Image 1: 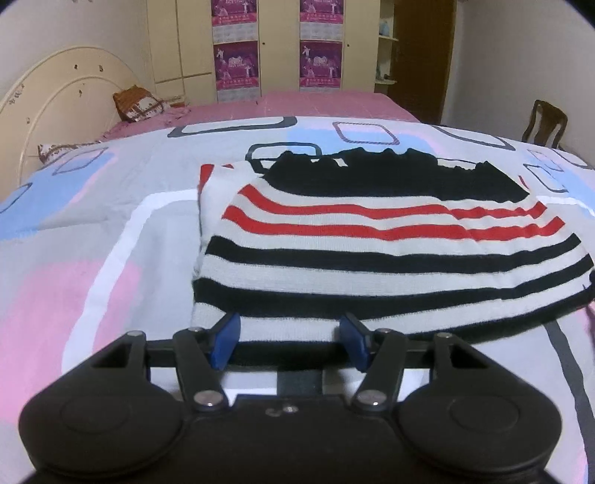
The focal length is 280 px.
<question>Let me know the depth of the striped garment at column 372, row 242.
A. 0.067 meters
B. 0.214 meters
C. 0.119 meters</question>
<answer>B</answer>
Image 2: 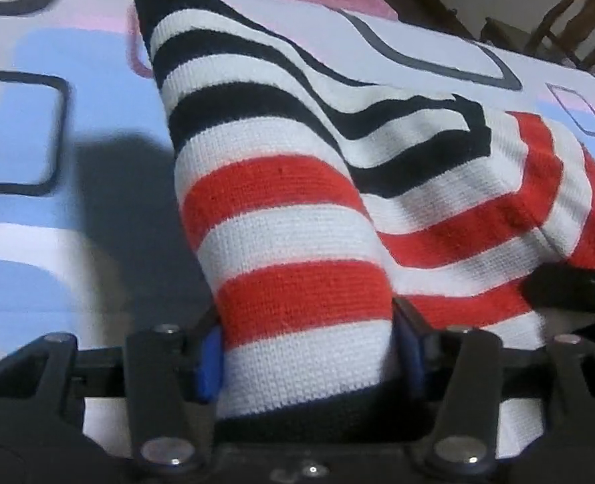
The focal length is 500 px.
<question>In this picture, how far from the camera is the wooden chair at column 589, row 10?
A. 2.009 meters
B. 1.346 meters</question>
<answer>A</answer>
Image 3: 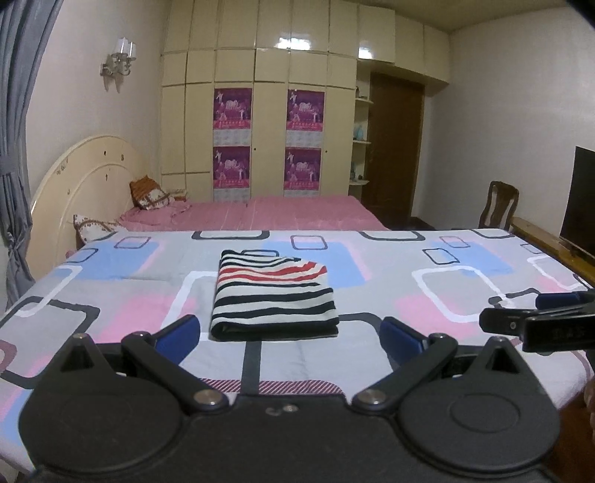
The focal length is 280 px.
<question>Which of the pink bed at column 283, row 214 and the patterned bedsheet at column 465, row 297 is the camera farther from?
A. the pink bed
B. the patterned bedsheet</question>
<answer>A</answer>
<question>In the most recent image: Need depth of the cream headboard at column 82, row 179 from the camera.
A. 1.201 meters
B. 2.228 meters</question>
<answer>A</answer>
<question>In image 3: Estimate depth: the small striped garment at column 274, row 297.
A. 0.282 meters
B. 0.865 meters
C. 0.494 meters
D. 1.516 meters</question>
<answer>C</answer>
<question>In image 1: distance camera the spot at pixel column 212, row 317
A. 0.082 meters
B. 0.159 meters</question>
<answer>B</answer>
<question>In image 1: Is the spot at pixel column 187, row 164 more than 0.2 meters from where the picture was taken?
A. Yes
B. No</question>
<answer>A</answer>
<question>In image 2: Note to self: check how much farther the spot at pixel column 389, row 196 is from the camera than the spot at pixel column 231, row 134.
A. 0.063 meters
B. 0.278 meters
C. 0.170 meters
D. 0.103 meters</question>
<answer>A</answer>
